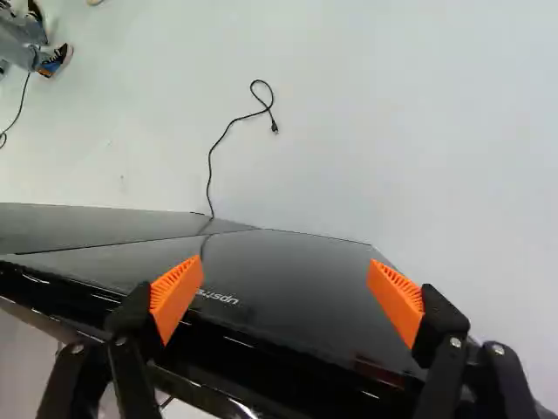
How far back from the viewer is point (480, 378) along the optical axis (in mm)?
98

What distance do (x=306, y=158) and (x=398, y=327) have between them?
0.88m

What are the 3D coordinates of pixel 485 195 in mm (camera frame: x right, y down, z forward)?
(729, -86, 765)

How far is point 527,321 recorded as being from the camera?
708 mm

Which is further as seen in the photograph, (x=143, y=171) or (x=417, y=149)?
(x=143, y=171)

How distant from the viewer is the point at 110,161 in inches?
49.07

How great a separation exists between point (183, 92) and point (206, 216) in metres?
0.70

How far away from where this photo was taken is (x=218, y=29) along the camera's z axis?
1.07 m

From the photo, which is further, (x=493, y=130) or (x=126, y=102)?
(x=126, y=102)

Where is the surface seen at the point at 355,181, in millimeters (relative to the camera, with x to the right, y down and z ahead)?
(282, -160, 884)

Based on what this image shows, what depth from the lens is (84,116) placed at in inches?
51.89

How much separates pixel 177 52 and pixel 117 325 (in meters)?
1.51

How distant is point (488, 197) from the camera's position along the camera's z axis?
761mm

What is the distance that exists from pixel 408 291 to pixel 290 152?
2.952 feet

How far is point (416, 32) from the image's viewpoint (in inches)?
33.05

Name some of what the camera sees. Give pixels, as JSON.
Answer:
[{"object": "black fridge door", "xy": [288, 271]}]

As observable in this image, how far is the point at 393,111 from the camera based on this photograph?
856mm

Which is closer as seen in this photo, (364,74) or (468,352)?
(468,352)
